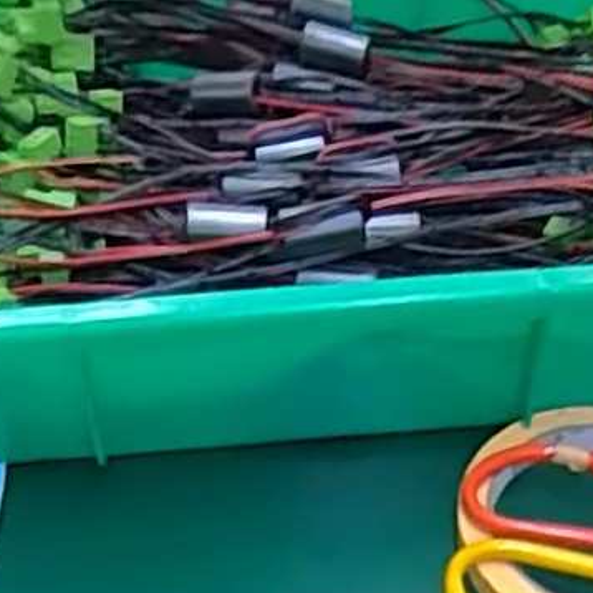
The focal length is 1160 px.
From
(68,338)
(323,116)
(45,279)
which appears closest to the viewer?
(68,338)

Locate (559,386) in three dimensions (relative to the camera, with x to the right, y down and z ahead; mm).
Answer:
(92, 32, 402)

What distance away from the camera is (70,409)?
0.382 m

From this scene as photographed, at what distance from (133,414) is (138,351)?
39 mm

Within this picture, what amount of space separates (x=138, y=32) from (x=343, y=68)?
0.100 metres

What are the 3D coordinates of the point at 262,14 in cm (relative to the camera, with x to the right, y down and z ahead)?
(-1.5, -12.4, 50.9)

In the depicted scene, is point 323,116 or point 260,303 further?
point 323,116

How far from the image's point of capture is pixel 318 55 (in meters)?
0.492

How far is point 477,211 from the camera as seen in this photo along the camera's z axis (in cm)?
41.4

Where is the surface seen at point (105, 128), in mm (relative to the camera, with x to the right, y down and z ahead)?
(-76, -67, 465)

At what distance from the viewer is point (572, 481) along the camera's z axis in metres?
0.381

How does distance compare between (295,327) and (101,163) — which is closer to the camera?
(295,327)

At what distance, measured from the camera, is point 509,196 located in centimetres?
41.5

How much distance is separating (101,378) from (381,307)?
0.091 meters

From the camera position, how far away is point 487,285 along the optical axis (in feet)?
1.174

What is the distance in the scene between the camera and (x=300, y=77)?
48.7cm

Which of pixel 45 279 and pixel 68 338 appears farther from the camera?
pixel 45 279

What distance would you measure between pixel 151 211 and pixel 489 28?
0.749ft

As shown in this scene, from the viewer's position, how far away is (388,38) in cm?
50.4

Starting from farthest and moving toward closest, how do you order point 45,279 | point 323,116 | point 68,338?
point 323,116 > point 45,279 > point 68,338

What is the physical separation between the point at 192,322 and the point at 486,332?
0.313ft

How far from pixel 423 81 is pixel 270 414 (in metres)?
0.170

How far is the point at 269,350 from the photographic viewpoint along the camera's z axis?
36.8 cm
